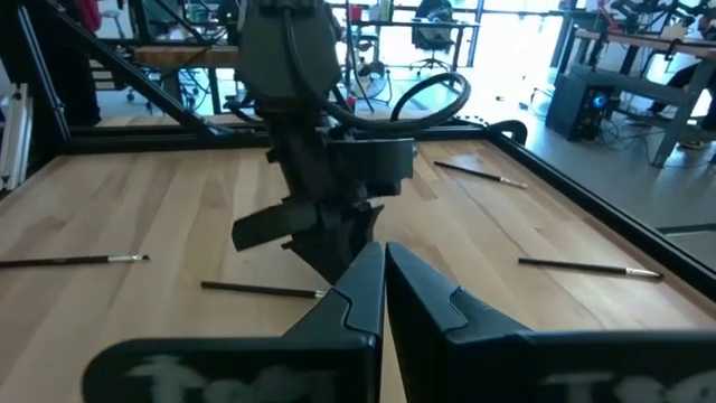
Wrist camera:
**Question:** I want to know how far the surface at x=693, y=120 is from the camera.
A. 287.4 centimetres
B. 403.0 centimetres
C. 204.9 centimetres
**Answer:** A.

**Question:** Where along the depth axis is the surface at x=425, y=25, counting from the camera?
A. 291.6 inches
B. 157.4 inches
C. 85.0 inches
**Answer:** B.

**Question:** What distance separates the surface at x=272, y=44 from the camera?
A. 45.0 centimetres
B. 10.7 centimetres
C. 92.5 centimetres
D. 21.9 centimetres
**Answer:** D.

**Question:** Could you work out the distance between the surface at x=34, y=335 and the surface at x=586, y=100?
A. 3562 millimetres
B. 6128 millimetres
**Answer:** A.

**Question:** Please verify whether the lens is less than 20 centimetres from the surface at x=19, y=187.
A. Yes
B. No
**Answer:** B.

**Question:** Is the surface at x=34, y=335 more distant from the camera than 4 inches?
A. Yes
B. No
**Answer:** A.

